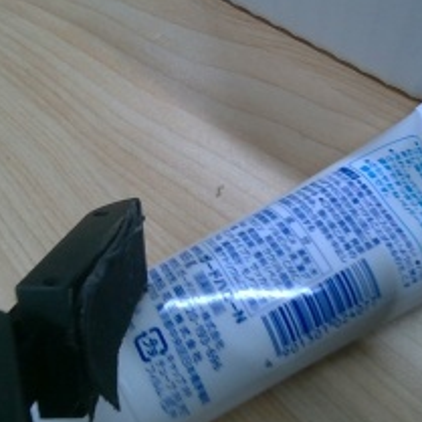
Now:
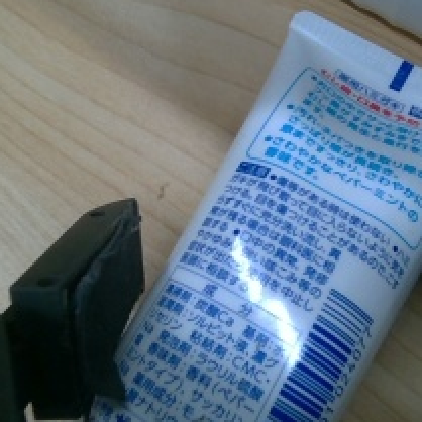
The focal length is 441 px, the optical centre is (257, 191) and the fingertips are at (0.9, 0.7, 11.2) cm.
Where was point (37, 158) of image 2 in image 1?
[127, 167]
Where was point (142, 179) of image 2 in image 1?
[204, 183]
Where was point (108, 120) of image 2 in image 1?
[179, 142]
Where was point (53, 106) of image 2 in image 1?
[140, 132]
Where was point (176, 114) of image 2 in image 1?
[230, 139]
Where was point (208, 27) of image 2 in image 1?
[254, 82]
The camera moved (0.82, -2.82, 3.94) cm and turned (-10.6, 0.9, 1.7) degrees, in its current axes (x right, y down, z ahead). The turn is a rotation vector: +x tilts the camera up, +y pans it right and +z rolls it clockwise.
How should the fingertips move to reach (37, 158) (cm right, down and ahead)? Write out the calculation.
Same point in image 1: (127, 167)
Lens distortion: small
Without the rotation = (127, 167) rotated by (10.6, -0.9, -1.7) degrees = (114, 87)
Parallax in x = 114 - 37 = 77 px
Pixels from centre = 114 - 257 = -143 px
Depth = (focal length * move right - pixels from centre * move ahead) / parallax = (441 * 0.82 - (-143) * 3.94) / 77 = (361.62 - (-563.42)) / 77 = 925.04 / 77 = 12.0 cm
Right of the camera = (x - centre x) * depth / focal length = (37 - 257) * 12.0 / 441 = -6.0 cm
Down from the camera = (y - centre y) * depth / focal length = (158 - 191) * 12.0 / 441 = -0.9 cm
Offset = (right, down, depth) - fingertips = (-6.0, -0.9, 12.0) - (0.9, 0.7, 11.2) = (-6.9, -1.6, 0.8) cm
Between the fingers? no
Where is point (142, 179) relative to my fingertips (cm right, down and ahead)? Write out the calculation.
Same point in image 1: (204, 183)
Lens distortion: small
Without the rotation = (204, 183) rotated by (10.6, -0.9, -1.7) degrees = (194, 102)
Parallax in y = 102 - 179 = -77 px
Pixels from centre = 102 - 191 = -89 px
Depth = (focal length * move down - pixels from centre * move ahead) / parallax = (441 * (-2.82) - (-89) * 3.94) / (-77) = (-1243.62 - (-350.66)) / (-77) = -892.96 / (-77) = 11.6 cm
Right of the camera = (x - centre x) * depth / focal length = (142 - 257) * 11.6 / 441 = -3.0 cm
Down from the camera = (y - centre y) * depth / focal length = (179 - 191) * 11.6 / 441 = -0.3 cm
Offset = (right, down, depth) - fingertips = (-3.0, -0.3, 11.6) - (0.9, 0.7, 11.2) = (-3.9, -1.0, 0.4) cm
Between the fingers? maybe
